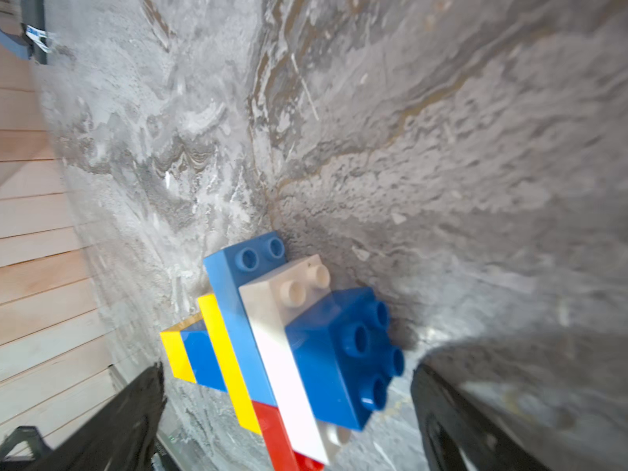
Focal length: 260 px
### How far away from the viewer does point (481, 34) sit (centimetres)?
Approx. 6.8 cm.

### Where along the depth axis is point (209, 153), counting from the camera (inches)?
Approx. 5.7 in.

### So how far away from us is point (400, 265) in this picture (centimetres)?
Approx. 9.4 cm.

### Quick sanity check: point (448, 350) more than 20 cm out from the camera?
No.

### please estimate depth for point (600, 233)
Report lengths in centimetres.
Approx. 6.5 cm.

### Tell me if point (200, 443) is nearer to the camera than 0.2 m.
No.

